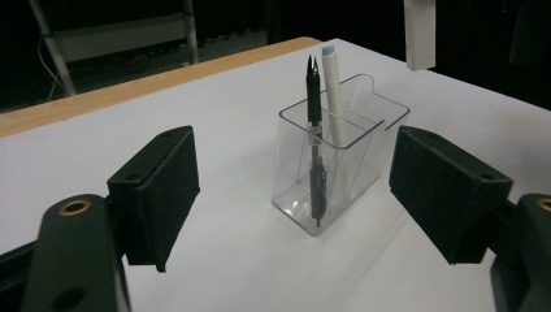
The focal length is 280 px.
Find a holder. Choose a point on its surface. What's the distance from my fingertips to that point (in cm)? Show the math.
Where the fingertips would meet: at (300, 161), depth ≈ 11.2 cm
Holder: at (352, 150), depth ≈ 19.7 cm
Forward = object depth − fingertip depth = 19.7 − 11.2 = 8.5 cm
Right of the fingertips ≈ 4.4 cm
Down from the fingertips ≈ -0.6 cm
Distance = √(forward² + right² + down²) = √(8.5² + 4.4² + (-0.6)²) = 9.6 cm
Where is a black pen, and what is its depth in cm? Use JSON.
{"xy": [319, 174], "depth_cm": 21.1}
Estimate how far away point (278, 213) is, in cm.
27.3
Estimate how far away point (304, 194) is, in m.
0.233
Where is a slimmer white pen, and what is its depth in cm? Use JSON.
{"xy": [333, 92], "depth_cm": 23.9}
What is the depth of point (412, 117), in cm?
43.1
